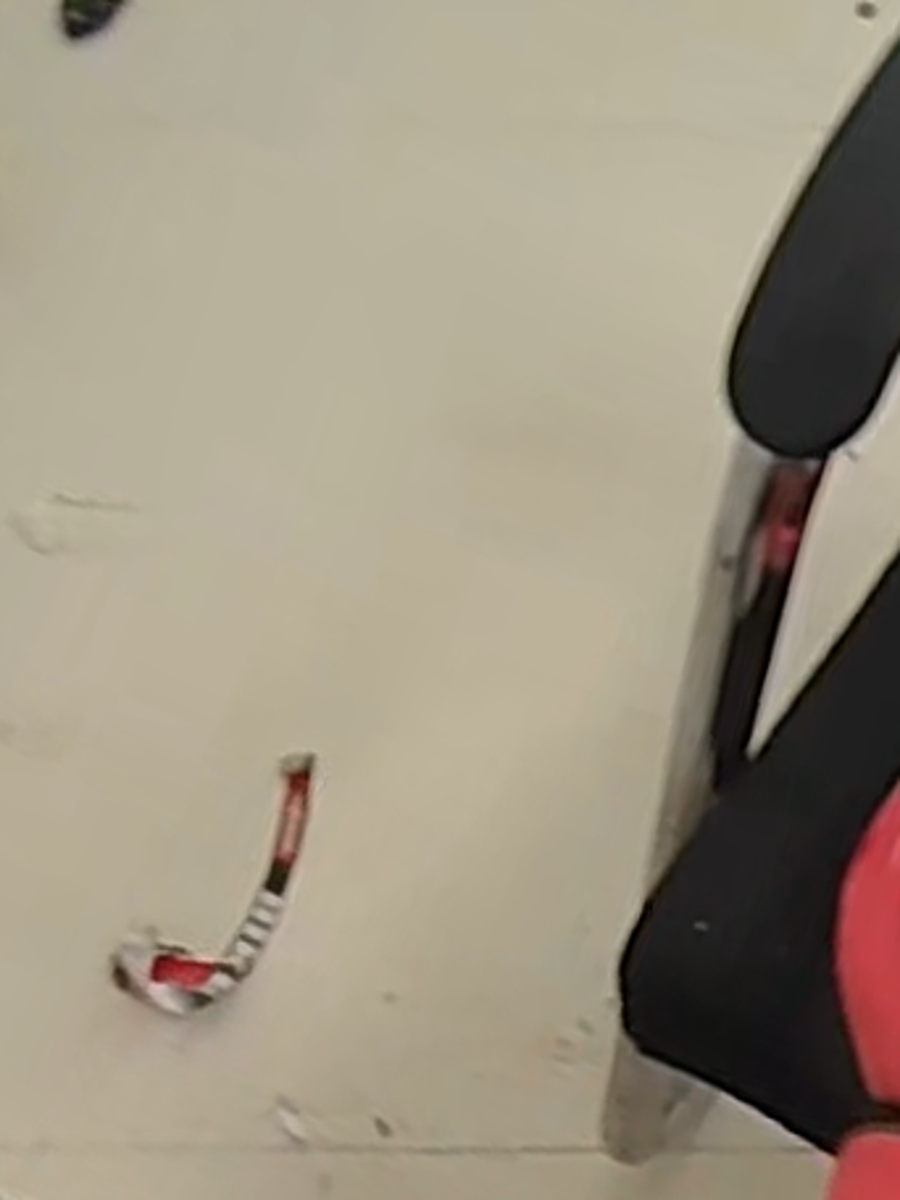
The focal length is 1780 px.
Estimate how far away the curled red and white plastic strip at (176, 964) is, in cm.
103.6
